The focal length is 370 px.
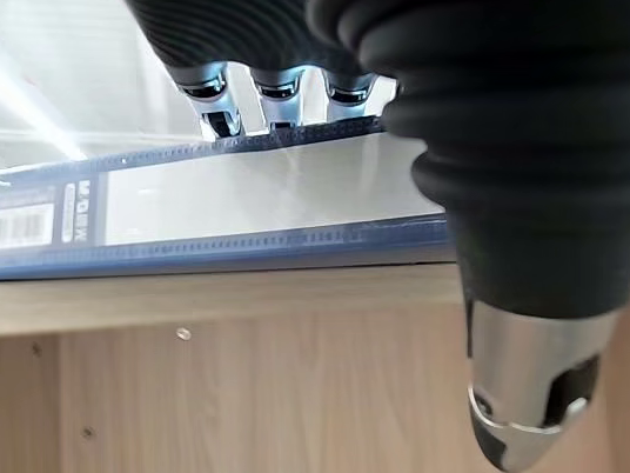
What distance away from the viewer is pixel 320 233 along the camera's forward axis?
11.4cm

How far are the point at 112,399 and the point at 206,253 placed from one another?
286 millimetres

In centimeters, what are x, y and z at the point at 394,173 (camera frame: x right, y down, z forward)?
(2.5, -2.0, 11.8)

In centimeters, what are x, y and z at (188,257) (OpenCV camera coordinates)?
(-4.1, 0.7, 12.0)

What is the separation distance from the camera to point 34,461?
28.0cm

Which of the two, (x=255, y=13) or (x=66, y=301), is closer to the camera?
(x=255, y=13)

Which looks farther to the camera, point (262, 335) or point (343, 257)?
point (262, 335)

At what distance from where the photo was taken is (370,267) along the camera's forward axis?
0.479 ft

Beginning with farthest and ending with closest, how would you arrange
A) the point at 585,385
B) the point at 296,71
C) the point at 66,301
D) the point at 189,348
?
the point at 189,348 → the point at 66,301 → the point at 296,71 → the point at 585,385

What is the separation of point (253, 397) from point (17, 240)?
255mm

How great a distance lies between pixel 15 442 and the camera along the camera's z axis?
26.6 centimetres

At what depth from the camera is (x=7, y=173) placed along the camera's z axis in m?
0.136

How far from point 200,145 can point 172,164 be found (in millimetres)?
11

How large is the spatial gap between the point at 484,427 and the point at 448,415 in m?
0.313

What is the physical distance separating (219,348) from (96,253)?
234mm

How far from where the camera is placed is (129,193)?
0.415 feet

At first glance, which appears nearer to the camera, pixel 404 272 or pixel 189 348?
pixel 404 272

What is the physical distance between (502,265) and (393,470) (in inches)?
13.94

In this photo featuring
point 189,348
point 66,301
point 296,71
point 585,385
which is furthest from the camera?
point 189,348

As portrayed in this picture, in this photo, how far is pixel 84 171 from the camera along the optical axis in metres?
0.131

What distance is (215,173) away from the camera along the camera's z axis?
124mm

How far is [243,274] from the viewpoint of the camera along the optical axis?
5.58 inches

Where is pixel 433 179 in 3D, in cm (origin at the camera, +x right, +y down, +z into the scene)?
(2.0, -0.9, 6.2)
